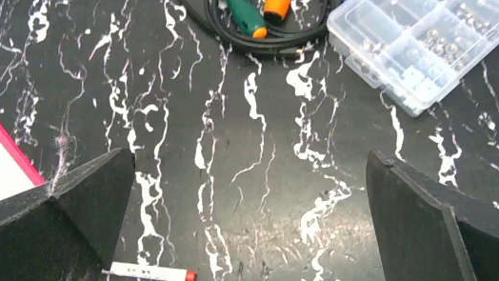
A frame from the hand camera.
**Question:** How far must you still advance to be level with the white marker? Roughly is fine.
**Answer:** 46 millimeters

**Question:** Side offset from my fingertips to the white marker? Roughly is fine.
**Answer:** 119 millimeters to the left

